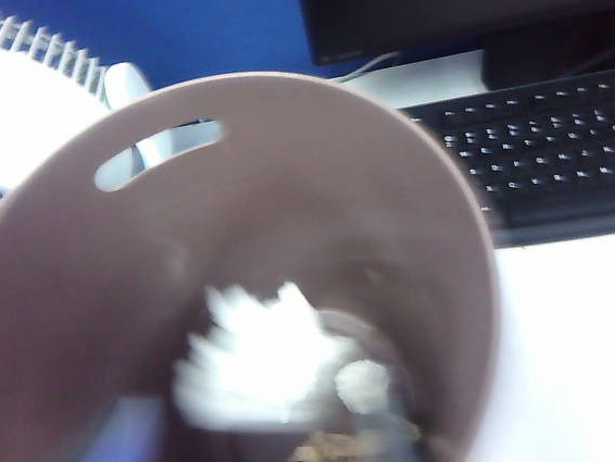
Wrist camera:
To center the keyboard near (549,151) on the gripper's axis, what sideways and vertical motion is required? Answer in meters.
0.229 meters right; 0.099 meters down

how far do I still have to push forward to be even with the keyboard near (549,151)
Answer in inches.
13.9 inches

